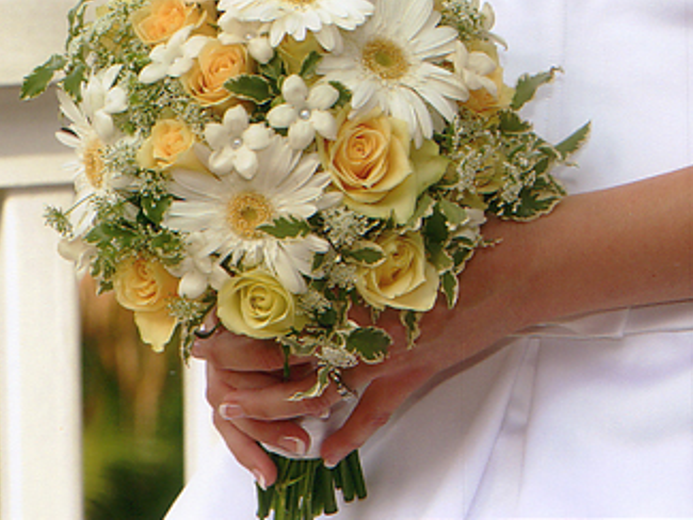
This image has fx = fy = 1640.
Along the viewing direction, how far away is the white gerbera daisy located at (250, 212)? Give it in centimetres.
68.1 cm.
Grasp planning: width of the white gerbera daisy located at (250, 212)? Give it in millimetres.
62 mm.
